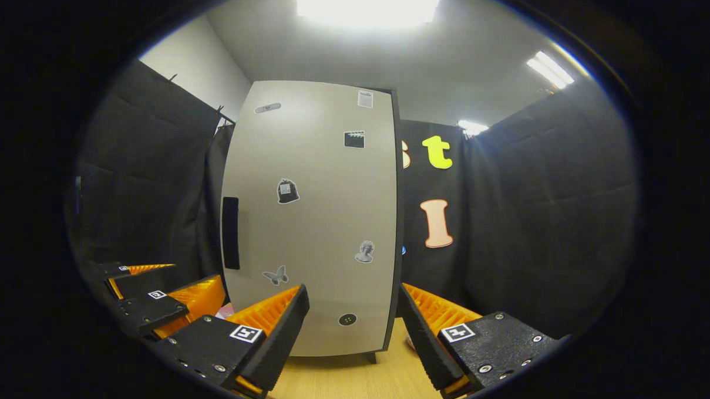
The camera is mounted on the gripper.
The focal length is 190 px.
Tell me how far into the scene pixel [412, 236] sits, measured from the camera. A rough figure will do. The camera is 97 centimeters from pixel [412, 236].
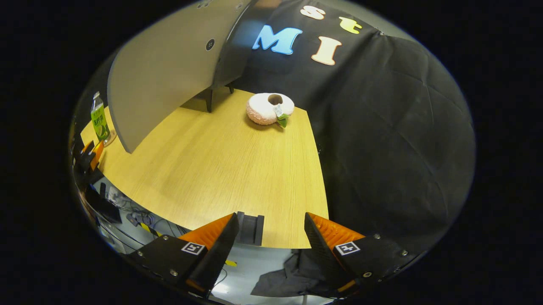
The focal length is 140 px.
Tell me how far into the scene pixel [272, 204] sits, measured from the camera. A rough figure will do. The camera is 30 centimeters from pixel [272, 204].
